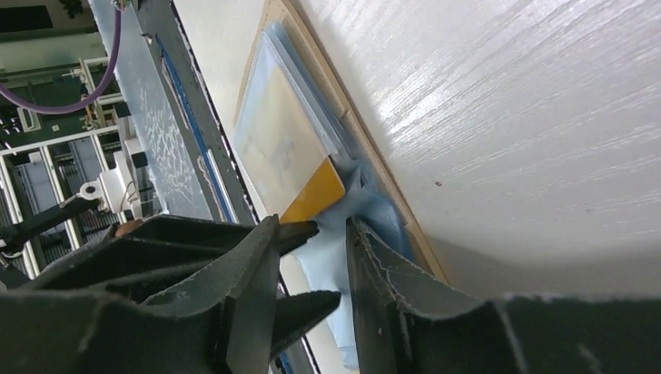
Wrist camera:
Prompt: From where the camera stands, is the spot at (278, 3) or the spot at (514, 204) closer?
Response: The spot at (514, 204).

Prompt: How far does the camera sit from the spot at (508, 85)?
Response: 0.085 m.

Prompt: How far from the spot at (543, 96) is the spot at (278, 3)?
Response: 0.101 m.

